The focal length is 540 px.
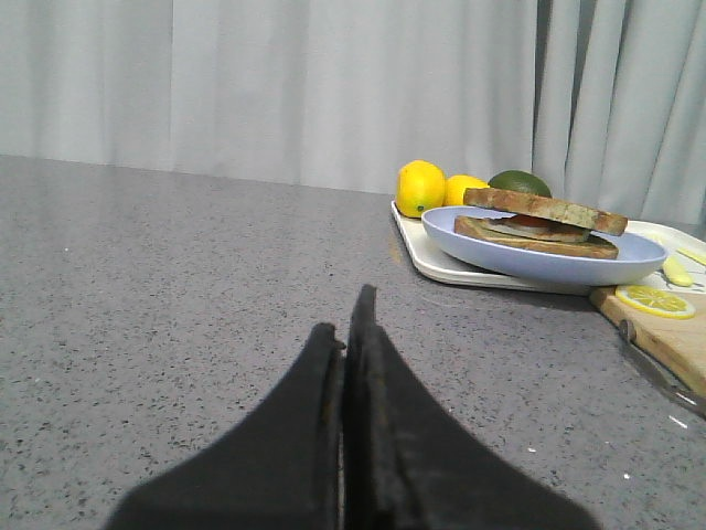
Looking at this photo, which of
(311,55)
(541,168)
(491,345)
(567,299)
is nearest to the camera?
(491,345)

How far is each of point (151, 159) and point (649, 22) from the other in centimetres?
71.3

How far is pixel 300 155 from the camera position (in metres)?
0.779

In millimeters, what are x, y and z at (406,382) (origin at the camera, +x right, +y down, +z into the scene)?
(9, 24, 93)

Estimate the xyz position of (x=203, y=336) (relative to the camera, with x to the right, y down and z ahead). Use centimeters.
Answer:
(-9.5, 6.1, 34.3)

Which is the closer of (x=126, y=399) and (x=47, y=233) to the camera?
(x=126, y=399)

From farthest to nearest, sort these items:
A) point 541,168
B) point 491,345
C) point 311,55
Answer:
point 541,168 → point 311,55 → point 491,345

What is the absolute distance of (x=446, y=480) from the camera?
2.51 inches

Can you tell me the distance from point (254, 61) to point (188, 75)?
91 mm

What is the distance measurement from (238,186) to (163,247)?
0.272m

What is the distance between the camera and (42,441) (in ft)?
0.789

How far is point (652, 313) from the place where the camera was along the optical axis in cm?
41.2

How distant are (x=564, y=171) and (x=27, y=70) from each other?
0.763 meters

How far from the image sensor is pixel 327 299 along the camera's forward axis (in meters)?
0.417

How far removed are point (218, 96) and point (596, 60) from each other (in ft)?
1.717

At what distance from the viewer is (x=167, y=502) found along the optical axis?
5.6 cm

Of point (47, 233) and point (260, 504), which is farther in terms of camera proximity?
point (47, 233)

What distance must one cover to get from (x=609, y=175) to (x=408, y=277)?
486 mm

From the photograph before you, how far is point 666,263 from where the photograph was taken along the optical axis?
0.567 metres

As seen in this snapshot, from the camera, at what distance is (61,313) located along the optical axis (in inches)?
13.92

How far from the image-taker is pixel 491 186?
0.682 meters

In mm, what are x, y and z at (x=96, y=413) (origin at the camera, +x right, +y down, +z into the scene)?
(-124, 83, 262)

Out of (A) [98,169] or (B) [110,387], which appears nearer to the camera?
(B) [110,387]
